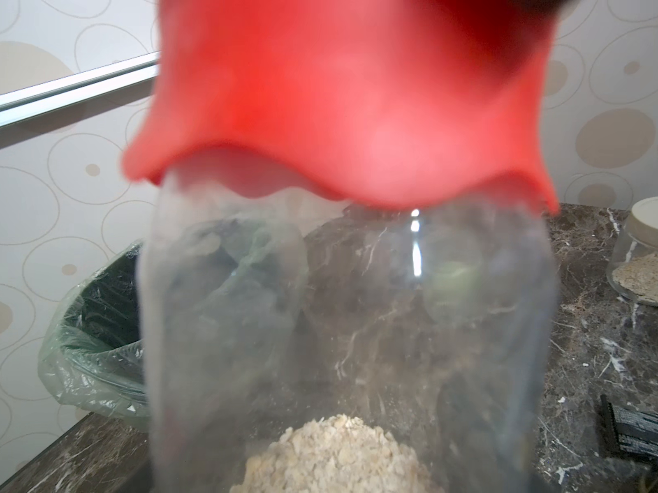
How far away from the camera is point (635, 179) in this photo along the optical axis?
20.18 inches

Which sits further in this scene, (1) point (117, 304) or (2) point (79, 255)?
(2) point (79, 255)

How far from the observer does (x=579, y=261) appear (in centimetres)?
44.0

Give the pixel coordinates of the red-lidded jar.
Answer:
[348,319]

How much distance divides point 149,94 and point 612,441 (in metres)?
0.757

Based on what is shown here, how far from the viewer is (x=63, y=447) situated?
0.453 meters

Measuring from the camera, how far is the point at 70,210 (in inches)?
17.67

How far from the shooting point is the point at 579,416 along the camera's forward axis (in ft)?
0.958

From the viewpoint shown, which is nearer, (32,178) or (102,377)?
(102,377)

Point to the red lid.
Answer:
(339, 98)

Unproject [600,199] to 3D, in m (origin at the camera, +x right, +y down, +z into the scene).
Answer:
(0.566, -0.093, 0.563)

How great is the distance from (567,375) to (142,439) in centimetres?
58.9

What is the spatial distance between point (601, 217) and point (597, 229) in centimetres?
3.6

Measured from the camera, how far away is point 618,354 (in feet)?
1.067

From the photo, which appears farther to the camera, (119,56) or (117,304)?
(119,56)

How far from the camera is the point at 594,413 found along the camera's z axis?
0.954ft

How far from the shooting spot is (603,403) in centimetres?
28.8

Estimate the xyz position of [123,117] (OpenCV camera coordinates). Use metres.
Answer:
(-0.343, -0.202, 0.467)

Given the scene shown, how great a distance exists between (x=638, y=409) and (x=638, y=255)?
0.568 ft
